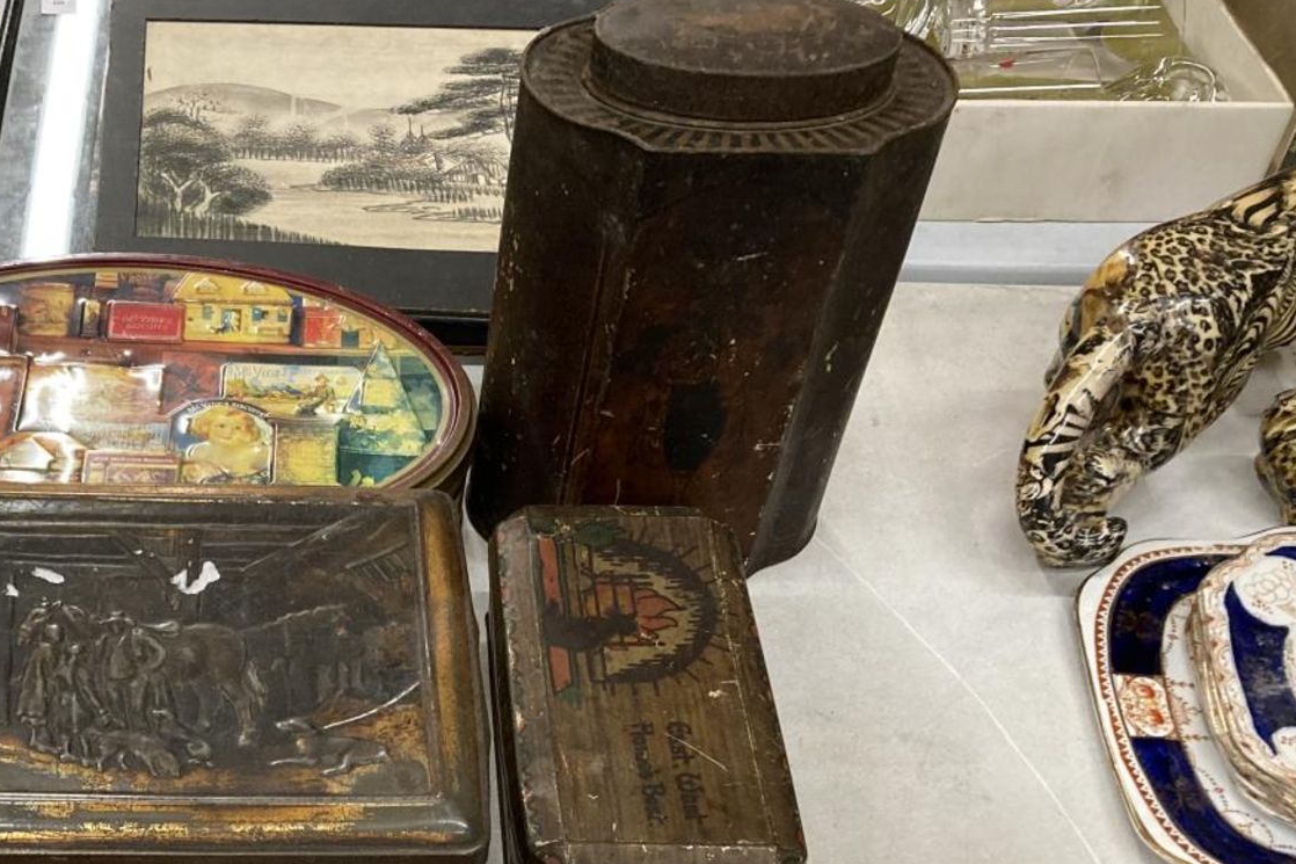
- closest to cam between the tea caddy lid at (742, 55) and the oval biscuit tin at (140, 382)? Return JSON.
- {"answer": "tea caddy lid"}
- I want to know how far the spot at (1062, 233) is from the camera. Give it in m. Roughly is fine. Return JSON.
- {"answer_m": 1.17}
- Which is nearest the camera out of the rusty tin lid at (138, 684) and the framed landscape print at (266, 125)? Return JSON.
- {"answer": "rusty tin lid"}
- Compared with the spot at (920, 618), is the spot at (298, 140) farther from the camera? Return JSON.
- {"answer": true}
